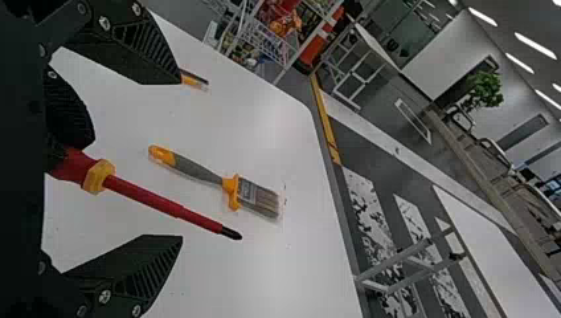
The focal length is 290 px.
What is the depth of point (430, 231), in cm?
285.5
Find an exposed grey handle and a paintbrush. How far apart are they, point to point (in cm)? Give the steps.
Exposed grey handle: pixel (185, 166), depth ~ 42.8 cm
Paintbrush: pixel (250, 195), depth ~ 47.3 cm
Offset in the image plane ~ 10.4 cm
Depth offset = 47.3 - 42.8 = 4.5 cm
Distance = sqrt(offset in the image plane**2 + depth offset**2) = sqrt(10.4**2 + 4.5**2) = 11.3 cm
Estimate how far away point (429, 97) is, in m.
8.18
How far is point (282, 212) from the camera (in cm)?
51.7
